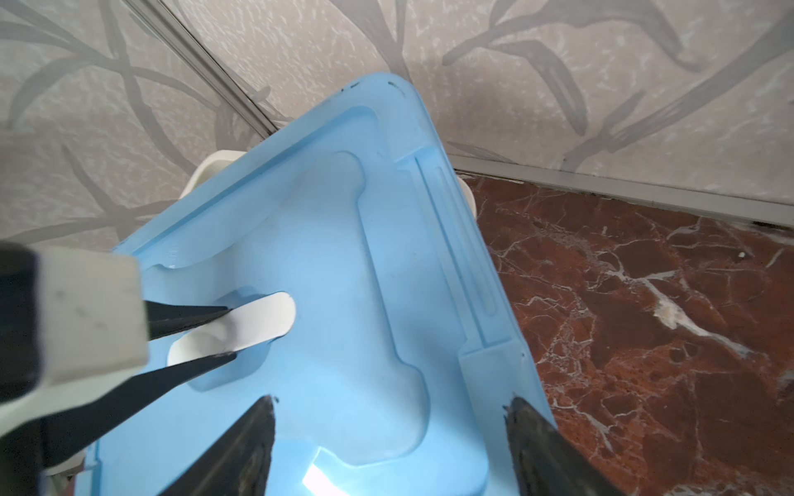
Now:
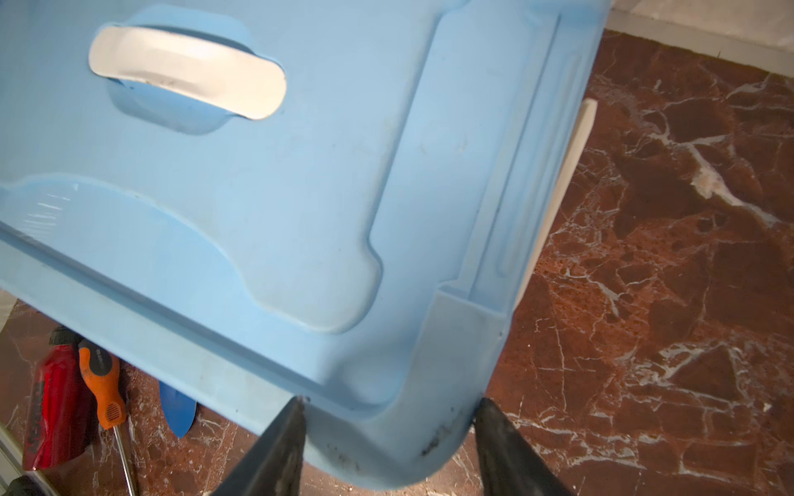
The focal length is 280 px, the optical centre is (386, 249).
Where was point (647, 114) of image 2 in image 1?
[601, 255]
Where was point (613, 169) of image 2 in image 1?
[580, 303]
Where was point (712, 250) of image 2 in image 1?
[692, 381]
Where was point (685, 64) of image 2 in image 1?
[624, 213]
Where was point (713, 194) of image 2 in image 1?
[678, 324]
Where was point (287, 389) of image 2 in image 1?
out of view
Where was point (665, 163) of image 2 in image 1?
[625, 296]
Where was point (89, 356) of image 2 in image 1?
hidden
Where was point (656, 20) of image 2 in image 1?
[596, 178]
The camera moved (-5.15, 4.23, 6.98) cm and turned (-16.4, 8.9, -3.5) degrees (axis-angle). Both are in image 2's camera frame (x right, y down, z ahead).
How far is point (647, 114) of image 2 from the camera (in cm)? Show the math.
Same point in image 1: (601, 255)
Lens distortion: small
Corrected for the turn = (601, 255) rotated by (16.4, -8.9, 3.5) degrees = (545, 188)
Parallax in x = 545 - 647 = -102 px
Pixels from centre = 545 - 386 = 159 px
Depth = (focal length * move right - pixels from centre * move ahead) / parallax = (280 * (-5.15) - 159 * 6.98) / (-102) = (-1442 - 1109.82) / (-102) = -2551.82 / (-102) = 25.0 cm
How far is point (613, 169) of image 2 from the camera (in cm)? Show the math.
Same point in image 1: (580, 303)
Lens distortion: small
Corrected for the turn = (580, 303) rotated by (16.4, -8.9, 3.5) degrees = (518, 230)
Parallax in x = 518 - 613 = -95 px
Pixels from centre = 518 - 386 = 132 px
Depth = (focal length * move right - pixels from centre * move ahead) / parallax = (280 * (-5.15) - 132 * 6.98) / (-95) = (-1442 - 921.36) / (-95) = -2363.36 / (-95) = 24.9 cm
